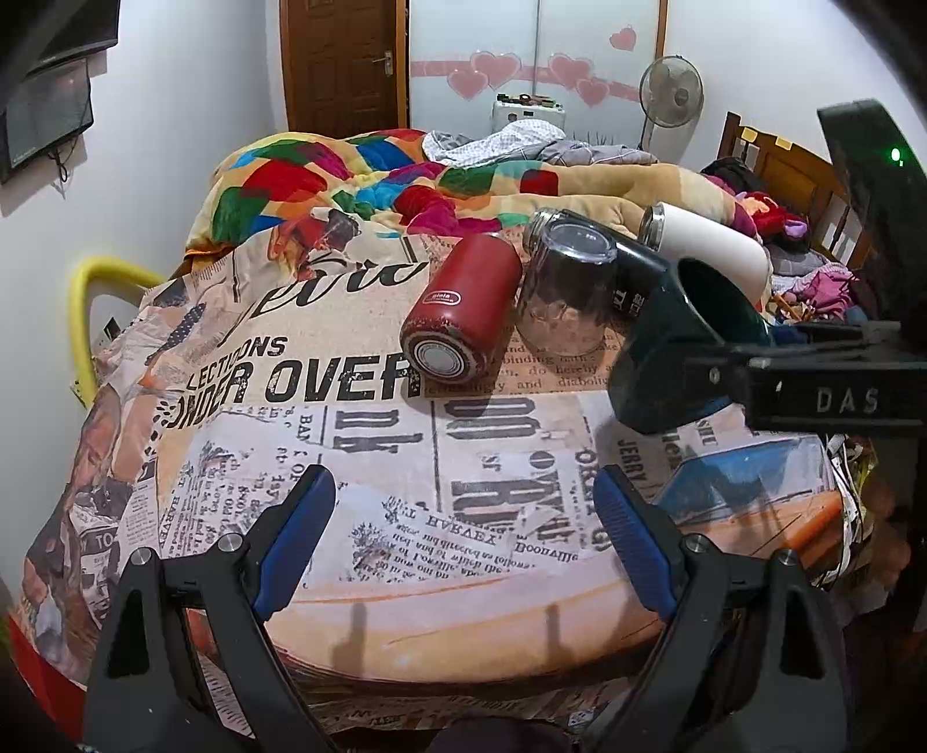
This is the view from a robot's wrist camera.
If this photo were flipped left-to-right, would the dark teal cup near (681, 309) appear to the left or right of the red bottle near (452, 331)?
Answer:
left
Which direction, left or right as seen by the camera, moves the dark teal cup near (681, 309) horizontally farther from the red bottle near (452, 331)?
Answer:
right
Would a camera move just long enough to touch the dark teal cup near (681, 309) be too short to touch the red bottle near (452, 331)?
Answer:
yes
